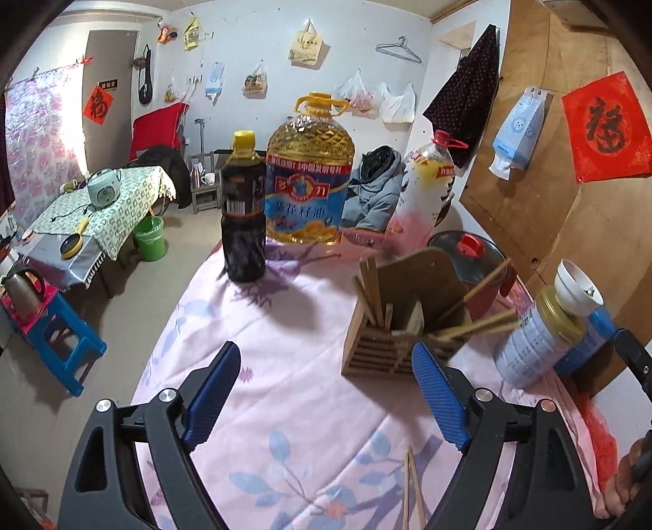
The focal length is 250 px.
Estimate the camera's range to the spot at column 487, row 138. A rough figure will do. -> 0.86 m.
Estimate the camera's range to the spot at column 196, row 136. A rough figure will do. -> 2.04 m.
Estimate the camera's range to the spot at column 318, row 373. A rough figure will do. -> 0.34 m.
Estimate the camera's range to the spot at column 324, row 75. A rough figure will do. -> 1.71 m.
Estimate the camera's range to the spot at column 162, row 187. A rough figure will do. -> 1.42 m.
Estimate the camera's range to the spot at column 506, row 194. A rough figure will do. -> 0.77 m.
